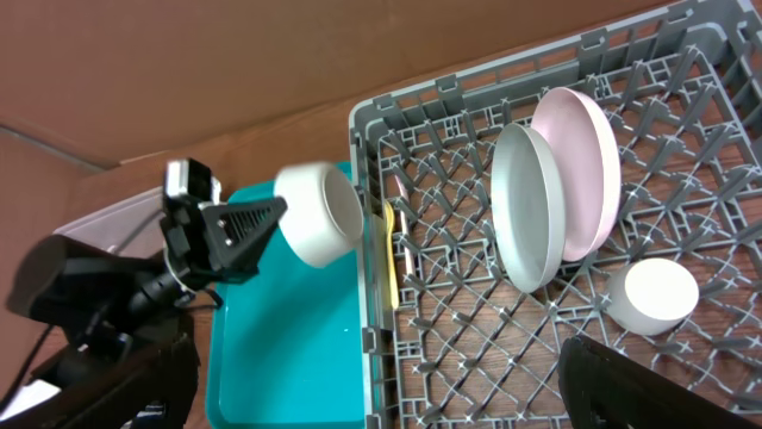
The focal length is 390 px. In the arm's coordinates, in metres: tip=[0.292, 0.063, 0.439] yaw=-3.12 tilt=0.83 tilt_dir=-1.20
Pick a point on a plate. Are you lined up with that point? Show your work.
Plate: at (528, 188)
Going straight down, the gripper lands at: (502, 351)
Error right in the image: about 0.051 m
Error up in the image: about 0.175 m
Image right, in the arm's axes = (cos(yaw), sin(yaw)) = (cos(-3.12), sin(-3.12)) = (-1.000, -0.022)
Image up, in the arm's axes = (-sin(yaw), cos(yaw)) = (0.022, -1.000)
Move = error right * image right + error up * image up = 0.051 * (-1.000, -0.022) + 0.175 * (0.022, -1.000) = (-0.047, -0.176) m
Goal = tip + move = (0.292, 0.063) + (-0.047, -0.176) = (0.245, -0.113) m
Length of the move = sqrt((-0.047)^2 + (-0.176)^2) = 0.182 m
Lined up (within 0.02 m)? 0.182 >= 0.02, so no
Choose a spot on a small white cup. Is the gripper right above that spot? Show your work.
Small white cup: at (651, 286)
Going straight down, the gripper lands at: (502, 351)
Error right in the image: about 0.147 m
Error up in the image: about 0.058 m
Image right, in the arm's axes = (cos(yaw), sin(yaw)) = (cos(-3.12), sin(-3.12)) = (-1.000, -0.022)
Image up, in the arm's axes = (-sin(yaw), cos(yaw)) = (0.022, -1.000)
Move = error right * image right + error up * image up = 0.147 * (-1.000, -0.022) + 0.058 * (0.022, -1.000) = (-0.146, -0.061) m
Goal = tip + move = (0.292, 0.063) + (-0.146, -0.061) = (0.146, 0.002) m
Length of the move = sqrt((-0.146)^2 + (-0.061)^2) = 0.158 m
Lined up (within 0.02 m)? 0.158 >= 0.02, so no
